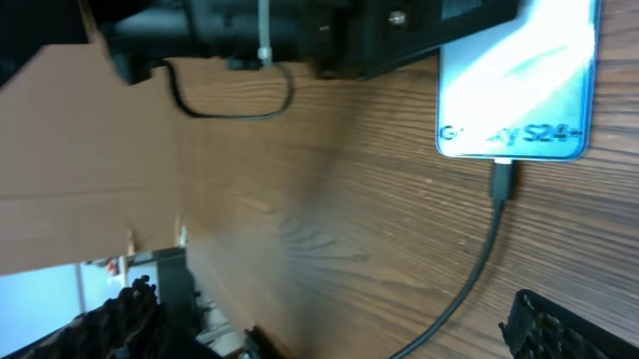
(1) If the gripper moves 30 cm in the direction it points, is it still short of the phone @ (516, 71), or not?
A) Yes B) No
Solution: B
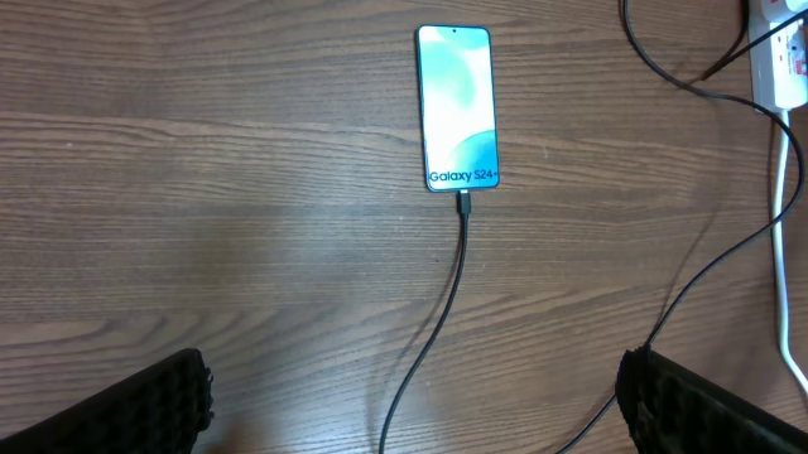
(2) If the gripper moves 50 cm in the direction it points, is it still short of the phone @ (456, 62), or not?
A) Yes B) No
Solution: B
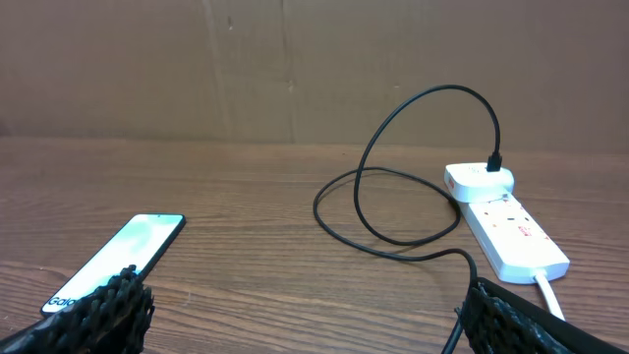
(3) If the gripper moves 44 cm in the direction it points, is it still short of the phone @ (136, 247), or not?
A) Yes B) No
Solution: B
